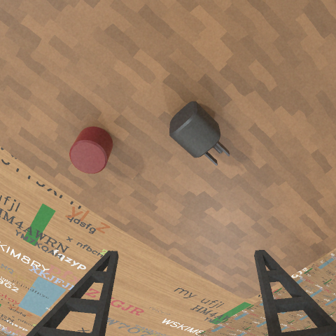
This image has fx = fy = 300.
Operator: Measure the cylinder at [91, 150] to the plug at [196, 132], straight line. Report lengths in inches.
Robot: 3.3 inches
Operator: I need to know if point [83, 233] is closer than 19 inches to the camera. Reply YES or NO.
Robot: YES
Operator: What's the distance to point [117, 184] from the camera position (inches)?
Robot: 11.2 inches
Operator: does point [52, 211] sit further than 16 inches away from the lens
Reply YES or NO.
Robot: NO
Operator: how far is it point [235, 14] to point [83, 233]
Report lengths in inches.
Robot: 10.6 inches
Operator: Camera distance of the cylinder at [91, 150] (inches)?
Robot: 9.2 inches
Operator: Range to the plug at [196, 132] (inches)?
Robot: 8.4 inches
